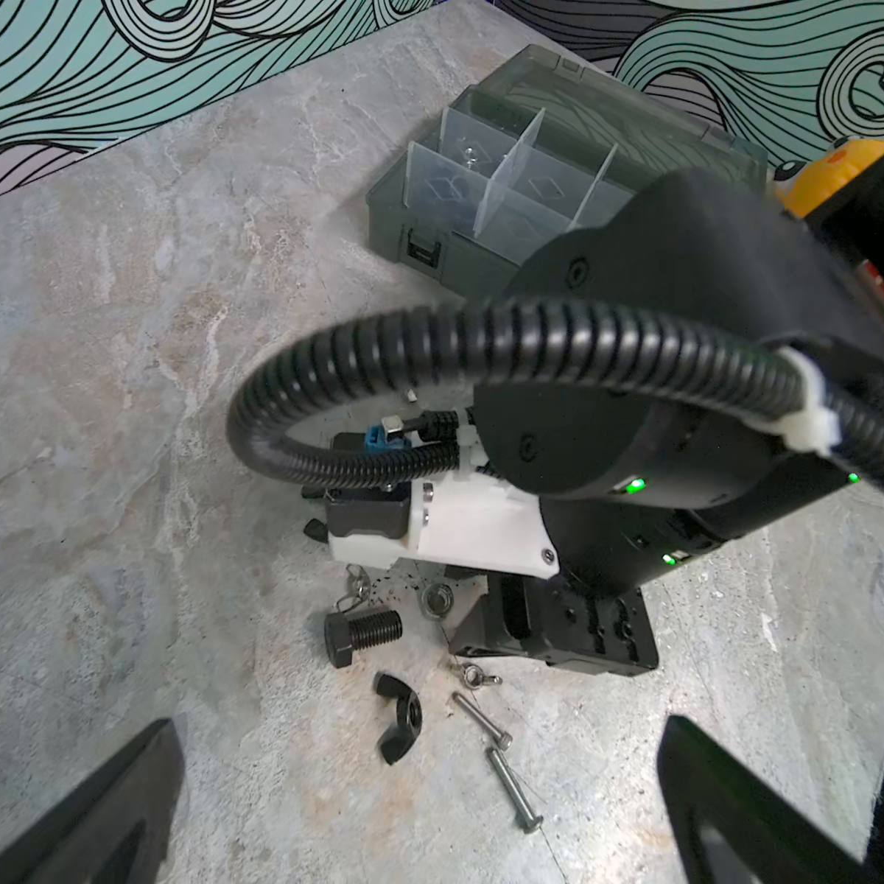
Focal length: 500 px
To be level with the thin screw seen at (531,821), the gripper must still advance 8.1 cm.
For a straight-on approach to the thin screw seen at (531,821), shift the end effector 5.5 cm right and 18.0 cm down.
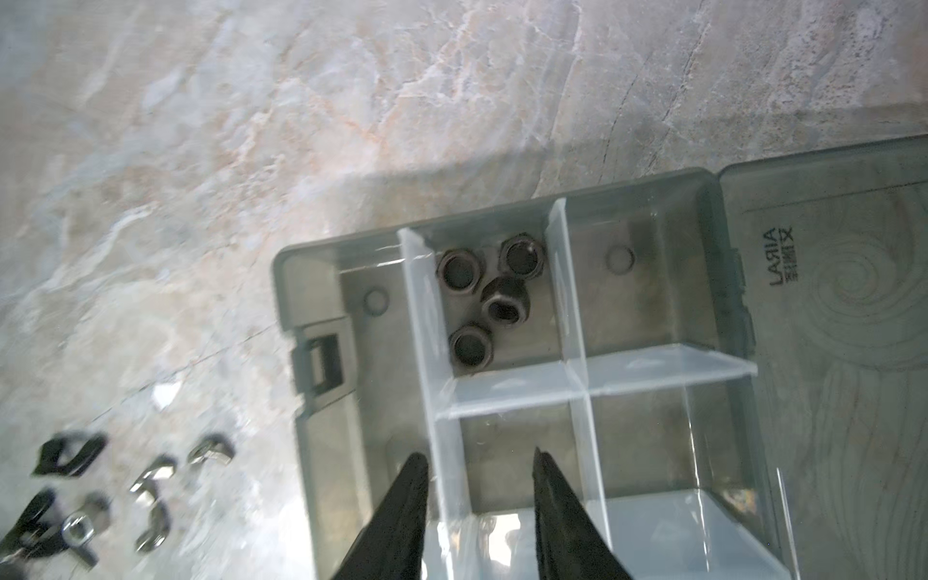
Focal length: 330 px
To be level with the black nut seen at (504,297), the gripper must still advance 8.3 cm.
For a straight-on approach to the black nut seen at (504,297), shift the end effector 1.7 cm right and 1.1 cm up.
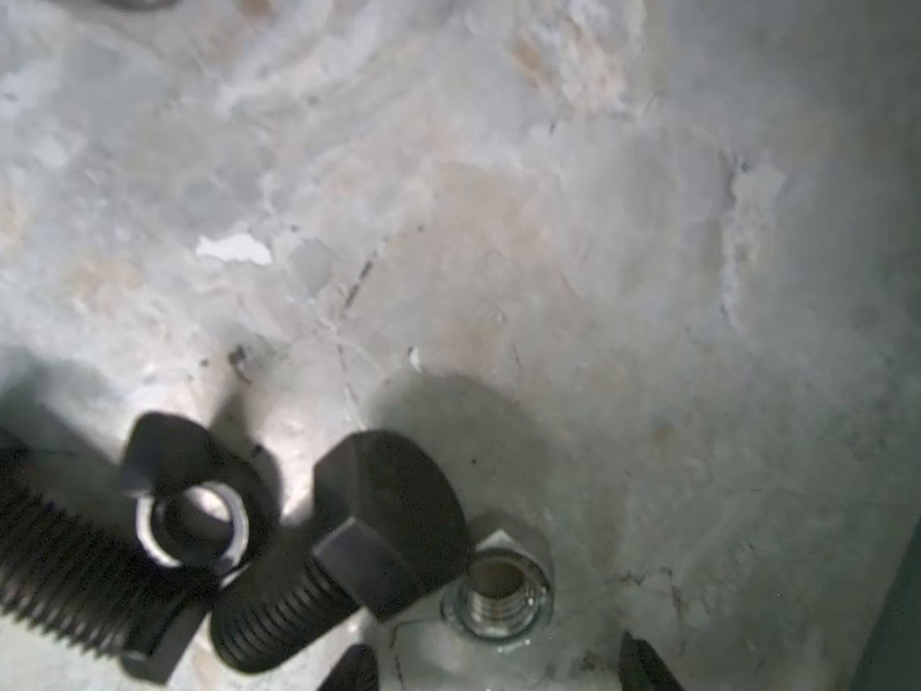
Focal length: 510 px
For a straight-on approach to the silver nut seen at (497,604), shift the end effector 0.3 cm right and 1.2 cm up.
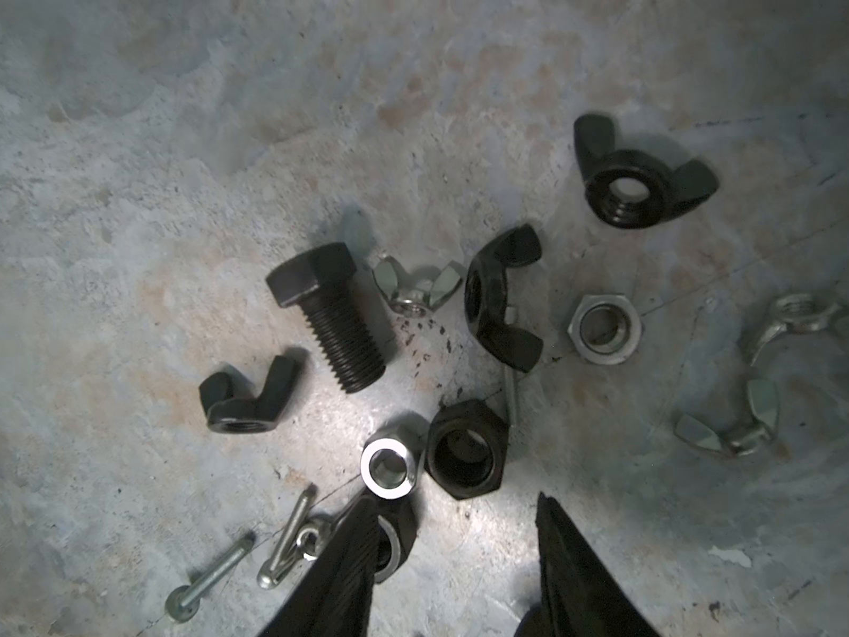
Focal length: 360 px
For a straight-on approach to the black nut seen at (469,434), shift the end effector 0.7 cm right and 0.7 cm up.
